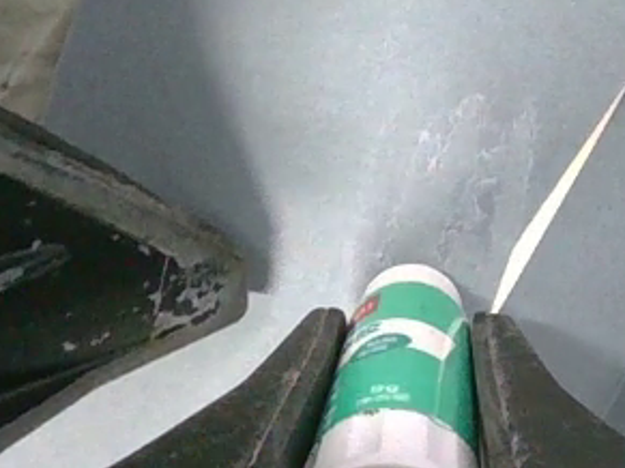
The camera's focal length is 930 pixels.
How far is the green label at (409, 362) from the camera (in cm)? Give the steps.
Actual size ~ 1.6 cm
Opposite edges: (343, 357), (470, 367)
Apparent size = sqrt((470 - 343)**2 + (367 - 357)**2) = 127 px
Distance = focal length * actual size / apparent size = 930 * 1.6 / 127 = 11.7 cm
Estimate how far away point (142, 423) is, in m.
0.174
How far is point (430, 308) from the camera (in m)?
0.136
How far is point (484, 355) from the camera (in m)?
0.122
